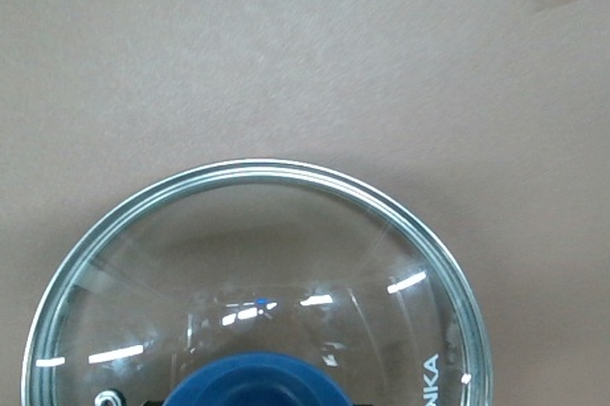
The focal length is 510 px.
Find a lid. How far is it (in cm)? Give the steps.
Location: (238, 255)
Endpoints: (36, 316), (483, 329)
Size in pixels = sqrt((483 - 36)**2 + (329 - 316)**2) = 447 px
Actual size ~ 16.1 cm
Distance = focal length * actual size / size in pixels = 510 * 16.1 / 447 = 18.4 cm
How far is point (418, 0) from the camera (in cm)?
19.3
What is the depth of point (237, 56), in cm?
19.1
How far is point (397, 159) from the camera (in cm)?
20.1
